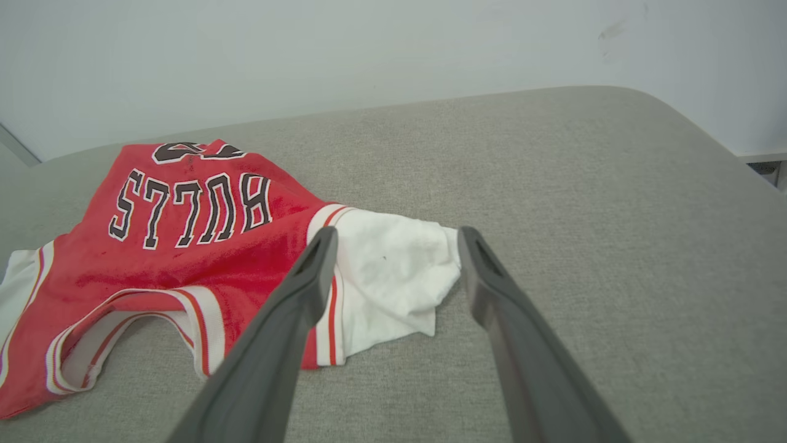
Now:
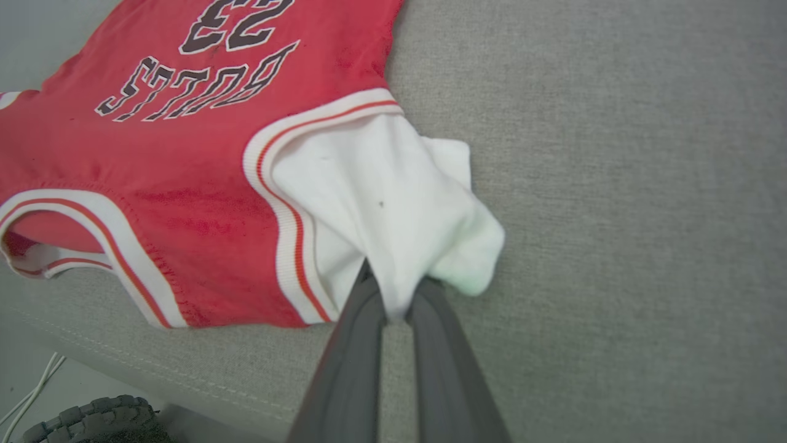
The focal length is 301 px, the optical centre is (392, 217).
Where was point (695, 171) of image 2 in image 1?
[574, 344]
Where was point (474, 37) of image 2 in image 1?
hidden
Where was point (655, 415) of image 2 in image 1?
out of view
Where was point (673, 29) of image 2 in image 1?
[542, 224]
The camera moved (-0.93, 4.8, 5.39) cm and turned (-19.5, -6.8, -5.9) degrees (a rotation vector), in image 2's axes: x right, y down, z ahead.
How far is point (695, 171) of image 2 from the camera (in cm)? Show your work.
Same point in image 1: (574, 344)
Lens distortion: too large to triangulate
Depth by eye ≈ 12.9 cm
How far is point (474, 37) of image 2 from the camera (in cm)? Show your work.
Same point in image 1: hidden, so can't triangulate
Depth by eye ≈ 18.0 cm
